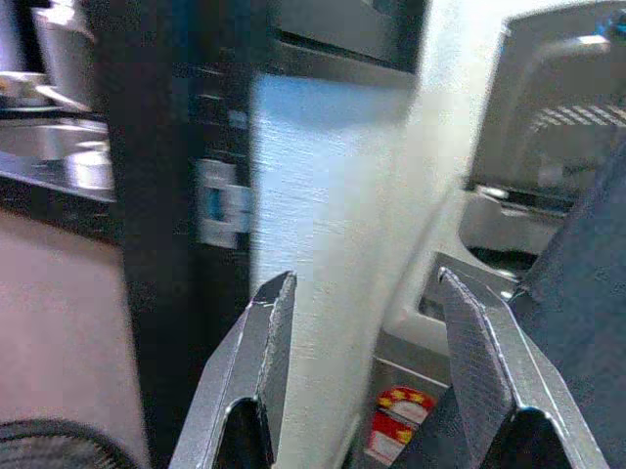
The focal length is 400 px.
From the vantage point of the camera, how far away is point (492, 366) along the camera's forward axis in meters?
0.070

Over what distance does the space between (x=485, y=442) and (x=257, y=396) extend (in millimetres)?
45

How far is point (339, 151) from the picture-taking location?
48.6 cm

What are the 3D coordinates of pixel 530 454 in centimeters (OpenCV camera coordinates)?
(3.9, 4.0, 7.4)

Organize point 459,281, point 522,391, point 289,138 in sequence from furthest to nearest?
point 289,138
point 459,281
point 522,391

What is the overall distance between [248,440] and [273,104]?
0.284 m

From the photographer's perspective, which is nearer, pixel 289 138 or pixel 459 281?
pixel 459 281

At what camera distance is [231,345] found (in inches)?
3.09

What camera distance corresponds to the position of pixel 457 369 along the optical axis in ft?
0.317

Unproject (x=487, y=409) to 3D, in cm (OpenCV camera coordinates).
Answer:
(3.2, 3.3, 7.5)

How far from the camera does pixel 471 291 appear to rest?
0.094 m

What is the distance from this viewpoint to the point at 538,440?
75mm

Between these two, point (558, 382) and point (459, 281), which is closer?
point (558, 382)

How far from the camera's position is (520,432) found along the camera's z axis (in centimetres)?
7.8

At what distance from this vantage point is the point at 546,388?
74 mm

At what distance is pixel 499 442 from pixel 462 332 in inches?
0.88

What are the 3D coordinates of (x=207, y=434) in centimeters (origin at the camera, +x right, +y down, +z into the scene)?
(-1.8, 3.2, 6.5)

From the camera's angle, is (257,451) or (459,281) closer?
(257,451)

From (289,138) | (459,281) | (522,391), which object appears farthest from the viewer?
(289,138)

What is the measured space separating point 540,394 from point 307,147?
0.349 m

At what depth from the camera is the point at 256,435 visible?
70 mm

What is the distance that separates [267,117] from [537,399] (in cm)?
28.1
